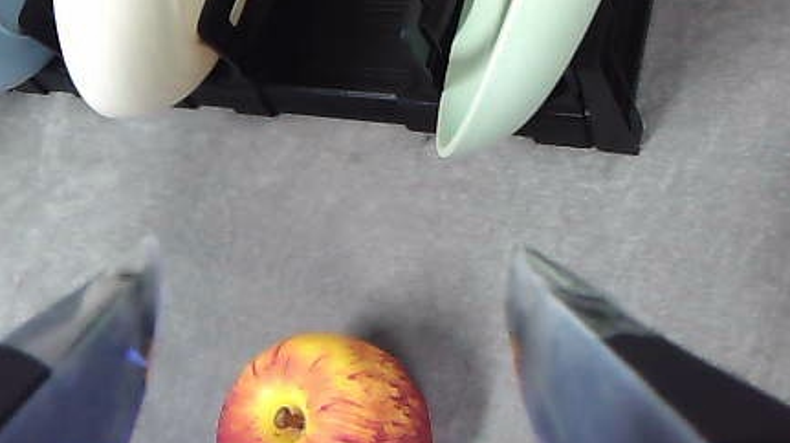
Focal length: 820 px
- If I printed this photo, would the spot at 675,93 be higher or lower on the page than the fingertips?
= higher
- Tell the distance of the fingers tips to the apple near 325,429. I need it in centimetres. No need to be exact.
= 16
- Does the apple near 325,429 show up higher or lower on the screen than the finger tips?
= lower
